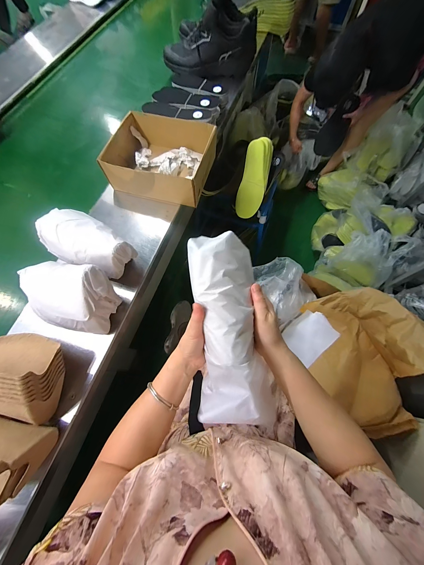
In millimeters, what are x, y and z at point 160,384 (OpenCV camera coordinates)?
(-86, 170, 372)

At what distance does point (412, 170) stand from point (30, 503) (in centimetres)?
189.2

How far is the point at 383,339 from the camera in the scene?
0.731m

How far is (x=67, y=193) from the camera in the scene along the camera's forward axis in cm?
70.0

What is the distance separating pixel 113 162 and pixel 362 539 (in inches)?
32.07

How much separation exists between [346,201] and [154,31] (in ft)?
5.236

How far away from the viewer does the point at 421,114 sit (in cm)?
125.5

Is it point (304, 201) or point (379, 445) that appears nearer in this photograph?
point (379, 445)

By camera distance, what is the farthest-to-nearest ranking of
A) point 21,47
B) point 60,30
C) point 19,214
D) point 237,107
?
point 237,107 → point 60,30 → point 21,47 → point 19,214

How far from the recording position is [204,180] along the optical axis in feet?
2.050

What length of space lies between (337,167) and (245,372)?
168.2 cm

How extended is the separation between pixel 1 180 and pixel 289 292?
104.6 centimetres

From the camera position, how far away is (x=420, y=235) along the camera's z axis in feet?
3.560

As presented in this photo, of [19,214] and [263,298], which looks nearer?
[263,298]

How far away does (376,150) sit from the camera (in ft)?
4.027

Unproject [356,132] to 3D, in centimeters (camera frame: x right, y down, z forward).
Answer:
(81.4, -84.6, 125.1)

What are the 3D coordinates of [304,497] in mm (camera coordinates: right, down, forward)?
(97, 226, 234)

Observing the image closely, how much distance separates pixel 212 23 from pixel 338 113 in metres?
0.832

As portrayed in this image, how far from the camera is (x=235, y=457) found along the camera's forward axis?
1.048 ft

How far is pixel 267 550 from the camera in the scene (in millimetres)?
203

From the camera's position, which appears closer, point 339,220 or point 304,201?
point 339,220

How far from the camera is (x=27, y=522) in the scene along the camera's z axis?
1.296 feet

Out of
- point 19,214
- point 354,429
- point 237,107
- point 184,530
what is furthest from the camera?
point 237,107
